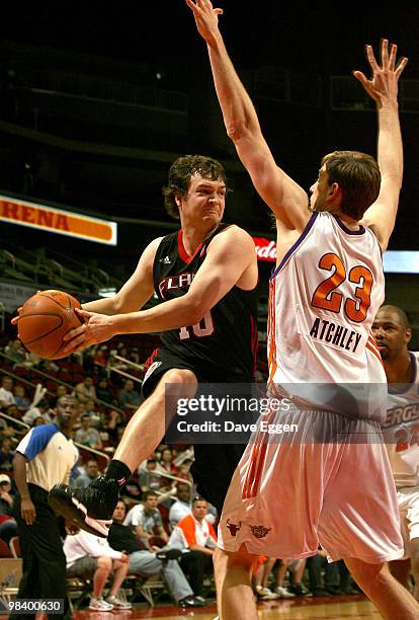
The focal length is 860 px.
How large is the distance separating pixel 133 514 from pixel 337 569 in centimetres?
364

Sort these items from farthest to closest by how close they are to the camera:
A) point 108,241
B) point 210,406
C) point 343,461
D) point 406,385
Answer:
point 108,241 → point 406,385 → point 210,406 → point 343,461

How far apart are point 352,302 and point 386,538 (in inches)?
35.6

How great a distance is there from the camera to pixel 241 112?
132 inches

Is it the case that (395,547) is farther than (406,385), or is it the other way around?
(406,385)

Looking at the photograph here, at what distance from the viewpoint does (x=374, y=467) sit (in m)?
3.24

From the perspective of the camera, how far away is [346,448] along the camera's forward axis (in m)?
3.20

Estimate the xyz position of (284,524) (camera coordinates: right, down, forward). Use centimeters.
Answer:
(28, 79, 315)

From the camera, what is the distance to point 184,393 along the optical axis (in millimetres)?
4121

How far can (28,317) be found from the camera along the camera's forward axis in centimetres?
380

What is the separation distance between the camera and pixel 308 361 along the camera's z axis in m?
3.29

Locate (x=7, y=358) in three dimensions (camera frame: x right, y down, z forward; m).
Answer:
(-3.74, 0.89, 15.91)

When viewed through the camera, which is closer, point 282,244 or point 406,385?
point 282,244

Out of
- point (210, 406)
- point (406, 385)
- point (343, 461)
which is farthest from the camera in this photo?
point (406, 385)

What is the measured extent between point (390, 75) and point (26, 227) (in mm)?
17296

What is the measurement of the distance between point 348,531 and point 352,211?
124cm

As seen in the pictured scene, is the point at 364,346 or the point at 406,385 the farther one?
the point at 406,385

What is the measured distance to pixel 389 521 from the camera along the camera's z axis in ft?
10.7

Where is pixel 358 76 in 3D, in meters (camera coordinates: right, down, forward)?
(0.74, -1.15, 4.25)

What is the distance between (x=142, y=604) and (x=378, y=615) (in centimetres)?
296

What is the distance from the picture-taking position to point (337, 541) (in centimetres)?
323

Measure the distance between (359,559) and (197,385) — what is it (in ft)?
4.04

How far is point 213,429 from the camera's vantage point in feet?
14.1
